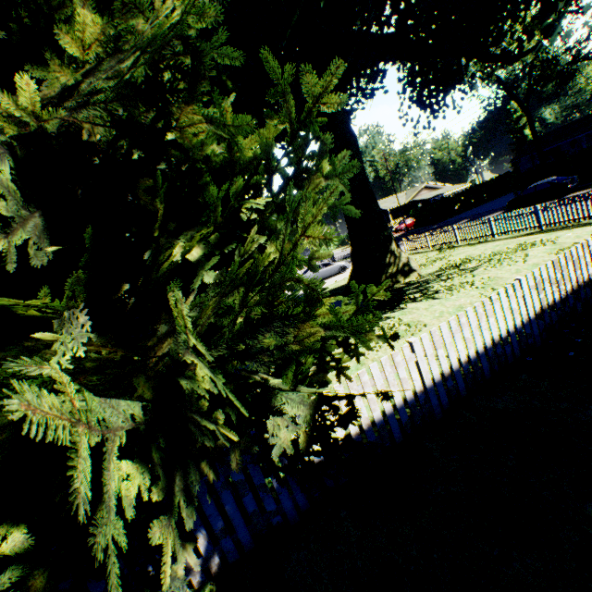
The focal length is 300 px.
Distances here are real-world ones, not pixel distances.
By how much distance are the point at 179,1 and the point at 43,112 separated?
1409 millimetres

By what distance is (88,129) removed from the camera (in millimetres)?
3279

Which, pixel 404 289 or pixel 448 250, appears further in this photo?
pixel 448 250

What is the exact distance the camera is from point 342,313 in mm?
2086

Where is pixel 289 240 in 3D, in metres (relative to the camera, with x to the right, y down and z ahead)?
(-0.07, -0.58, 3.12)

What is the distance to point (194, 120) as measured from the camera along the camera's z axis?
6.70ft

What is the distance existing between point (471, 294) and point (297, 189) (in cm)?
956

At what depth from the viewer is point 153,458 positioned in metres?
1.90

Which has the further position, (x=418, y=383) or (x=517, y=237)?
(x=517, y=237)

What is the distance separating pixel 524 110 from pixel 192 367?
136 ft

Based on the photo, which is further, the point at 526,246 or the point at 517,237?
the point at 517,237

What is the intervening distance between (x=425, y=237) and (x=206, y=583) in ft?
75.7

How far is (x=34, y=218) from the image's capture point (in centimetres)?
229

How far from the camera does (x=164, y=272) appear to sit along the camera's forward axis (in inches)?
112

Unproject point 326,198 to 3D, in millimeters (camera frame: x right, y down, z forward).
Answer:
(167, -541, 1640)

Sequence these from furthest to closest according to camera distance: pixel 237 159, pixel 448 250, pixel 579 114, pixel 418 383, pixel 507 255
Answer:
pixel 579 114, pixel 448 250, pixel 507 255, pixel 418 383, pixel 237 159

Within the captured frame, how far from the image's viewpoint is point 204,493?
12.3 ft

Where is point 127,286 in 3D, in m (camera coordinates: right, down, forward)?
(-1.70, -0.10, 2.99)

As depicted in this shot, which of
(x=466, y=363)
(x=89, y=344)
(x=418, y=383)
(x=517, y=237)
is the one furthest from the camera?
(x=517, y=237)

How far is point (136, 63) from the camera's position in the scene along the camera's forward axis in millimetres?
2016

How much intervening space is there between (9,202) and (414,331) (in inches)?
356

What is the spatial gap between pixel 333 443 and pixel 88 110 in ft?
10.6

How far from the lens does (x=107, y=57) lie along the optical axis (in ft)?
7.75
